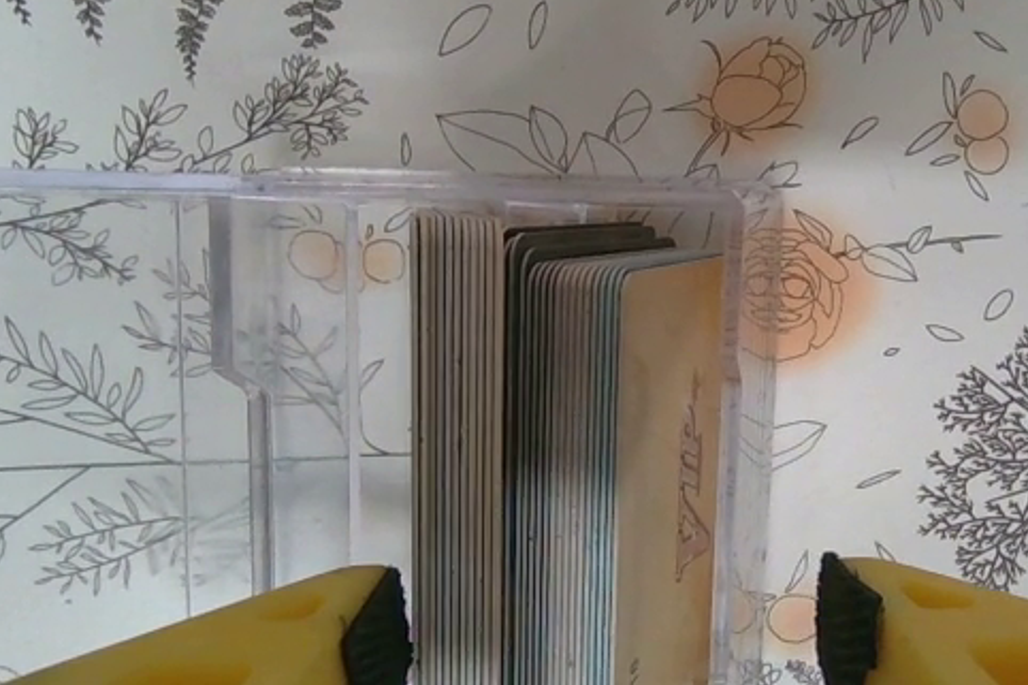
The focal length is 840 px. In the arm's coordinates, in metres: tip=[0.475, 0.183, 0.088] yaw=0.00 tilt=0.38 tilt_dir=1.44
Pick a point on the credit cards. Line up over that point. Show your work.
Credit cards: pixel (557, 479)
Spot straight below the gripper: (612, 591)
Error right in the picture: about -0.006 m
Error up in the picture: about 0.013 m
Picture right, in the arm's axes = (cos(yaw), sin(yaw)) = (cos(0.00), sin(0.00)) = (1.000, 0.000)
Picture up, in the arm's axes = (-sin(yaw), cos(yaw)) = (0.000, 1.000)
Move = error right * picture right + error up * picture up = -0.006 * (1.000, 0.000) + 0.013 * (0.000, 1.000) = (-0.006, 0.013) m
Target = tip + move = (0.475, 0.183) + (-0.006, 0.013) = (0.469, 0.196) m
Length of the move = sqrt((-0.006)^2 + 0.013^2) = 0.014 m
Lined up to begin with (within 0.02 m)? 0.014 < 0.02, so yes
